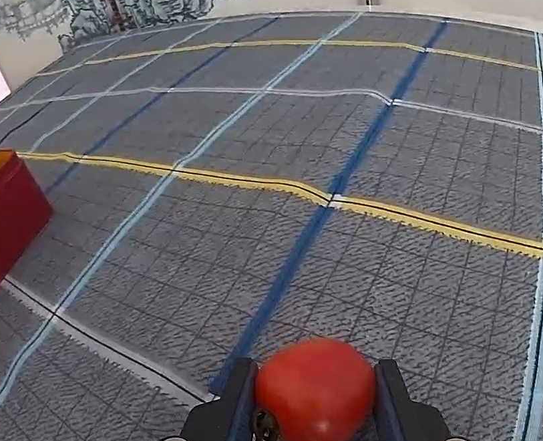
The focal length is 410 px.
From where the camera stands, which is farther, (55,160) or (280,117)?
(55,160)

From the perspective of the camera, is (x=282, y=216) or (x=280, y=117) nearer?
(x=282, y=216)

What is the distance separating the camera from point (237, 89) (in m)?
0.33

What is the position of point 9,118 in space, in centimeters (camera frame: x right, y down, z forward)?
(-36.4, -14.8, 47.4)

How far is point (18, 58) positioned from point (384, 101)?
1045mm

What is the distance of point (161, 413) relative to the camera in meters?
0.13

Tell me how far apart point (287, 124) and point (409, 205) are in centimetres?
11.0

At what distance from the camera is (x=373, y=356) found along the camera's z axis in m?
0.13

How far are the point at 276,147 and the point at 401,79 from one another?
121 millimetres

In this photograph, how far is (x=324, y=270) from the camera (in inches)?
6.54

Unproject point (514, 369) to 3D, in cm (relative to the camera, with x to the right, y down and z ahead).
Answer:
(8.2, 4.9, 11.5)

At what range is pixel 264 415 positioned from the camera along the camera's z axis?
0.323 ft

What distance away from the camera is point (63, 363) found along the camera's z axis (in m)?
0.16

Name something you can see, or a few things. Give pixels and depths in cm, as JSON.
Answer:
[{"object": "red tomato", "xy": [315, 395], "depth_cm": 9.6}]

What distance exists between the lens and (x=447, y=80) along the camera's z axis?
274 millimetres

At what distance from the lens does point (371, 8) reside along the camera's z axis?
0.46m

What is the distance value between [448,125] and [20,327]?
0.877 ft

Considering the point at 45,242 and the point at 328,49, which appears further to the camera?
the point at 328,49
